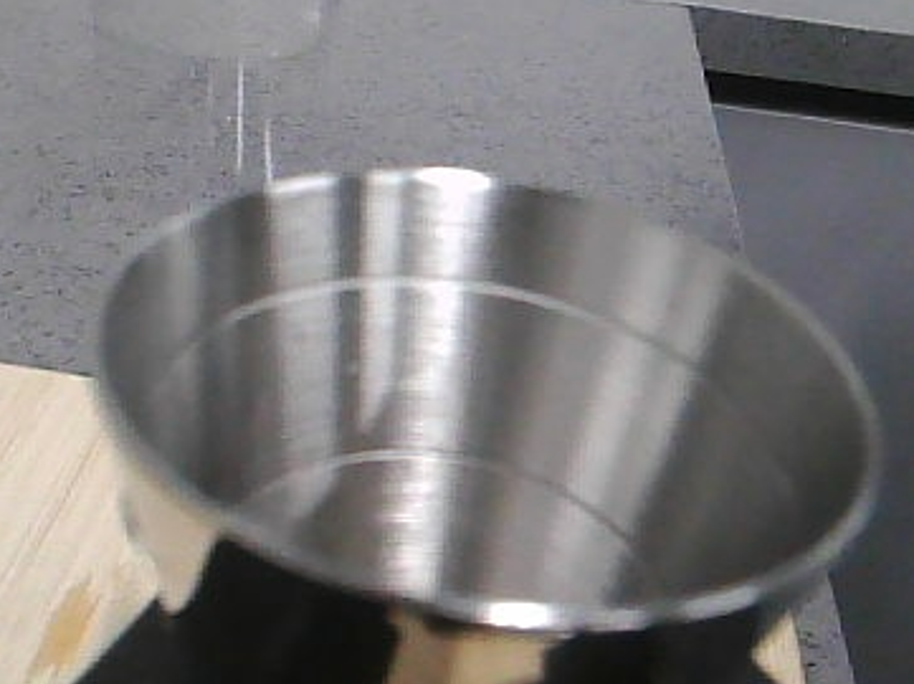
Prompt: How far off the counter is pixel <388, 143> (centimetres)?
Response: 0.0

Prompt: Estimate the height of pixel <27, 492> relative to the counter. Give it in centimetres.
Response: 1.9

